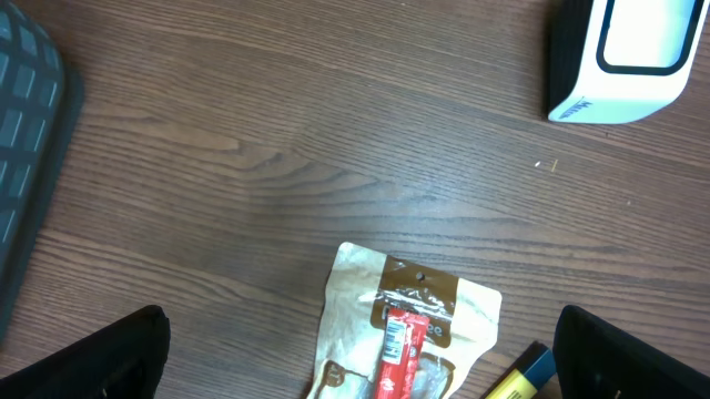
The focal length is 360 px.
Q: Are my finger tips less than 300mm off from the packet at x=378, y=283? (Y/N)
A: Y
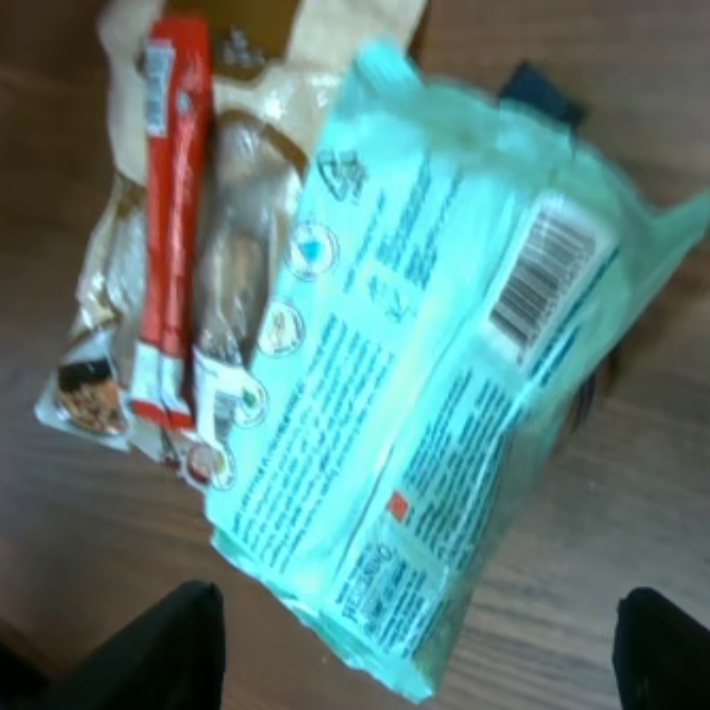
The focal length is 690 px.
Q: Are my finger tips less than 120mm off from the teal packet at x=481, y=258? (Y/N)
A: Y
